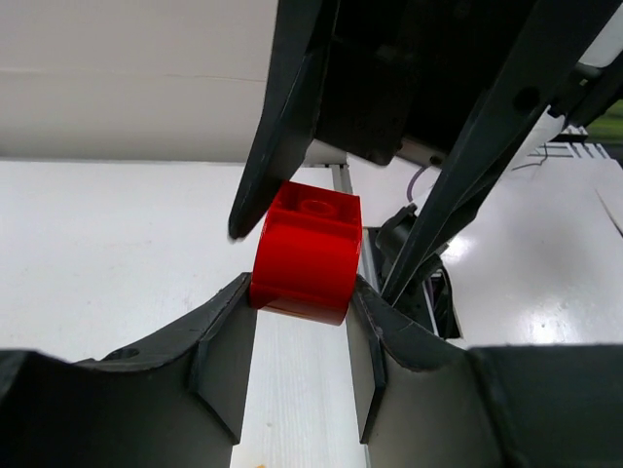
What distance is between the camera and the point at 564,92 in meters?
0.419

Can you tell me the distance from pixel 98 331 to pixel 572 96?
25.63 inches

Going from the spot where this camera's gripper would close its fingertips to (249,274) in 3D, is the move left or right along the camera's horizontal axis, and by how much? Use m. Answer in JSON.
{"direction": "left", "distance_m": 0.018}

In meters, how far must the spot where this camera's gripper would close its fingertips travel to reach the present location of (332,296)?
0.029

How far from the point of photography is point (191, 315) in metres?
0.100

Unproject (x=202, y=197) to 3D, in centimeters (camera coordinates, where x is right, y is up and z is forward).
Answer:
(-19.6, 7.4, 67.1)

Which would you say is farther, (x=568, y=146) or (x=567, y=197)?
(x=568, y=146)

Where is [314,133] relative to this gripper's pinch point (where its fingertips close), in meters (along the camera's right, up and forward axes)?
(0.006, 0.066, 0.029)

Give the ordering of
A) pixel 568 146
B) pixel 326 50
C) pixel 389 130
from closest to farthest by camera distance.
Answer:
pixel 326 50, pixel 389 130, pixel 568 146

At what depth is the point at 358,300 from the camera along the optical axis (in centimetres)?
11.1

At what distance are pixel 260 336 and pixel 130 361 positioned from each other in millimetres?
481

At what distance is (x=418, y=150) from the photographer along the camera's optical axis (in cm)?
17.7

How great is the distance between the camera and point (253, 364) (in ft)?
1.665

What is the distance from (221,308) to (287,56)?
88mm

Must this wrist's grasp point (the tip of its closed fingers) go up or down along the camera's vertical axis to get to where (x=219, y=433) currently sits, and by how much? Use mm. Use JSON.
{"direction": "down", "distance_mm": 31}

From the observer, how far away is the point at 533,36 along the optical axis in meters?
0.116

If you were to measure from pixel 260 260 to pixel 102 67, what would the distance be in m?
0.657

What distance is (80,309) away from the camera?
0.527 metres

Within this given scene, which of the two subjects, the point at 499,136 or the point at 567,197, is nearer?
the point at 499,136

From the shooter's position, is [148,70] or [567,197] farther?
[567,197]

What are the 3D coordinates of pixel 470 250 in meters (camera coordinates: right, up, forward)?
(0.272, -0.018, 0.660)

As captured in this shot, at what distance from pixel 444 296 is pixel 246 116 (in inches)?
18.45

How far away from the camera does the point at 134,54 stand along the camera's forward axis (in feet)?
1.968

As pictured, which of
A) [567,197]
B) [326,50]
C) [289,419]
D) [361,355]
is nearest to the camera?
[361,355]

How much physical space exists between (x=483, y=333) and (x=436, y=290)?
92mm

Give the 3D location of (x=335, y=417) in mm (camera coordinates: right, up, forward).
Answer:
(27, -225, 479)

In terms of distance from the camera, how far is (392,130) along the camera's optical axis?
0.561ft
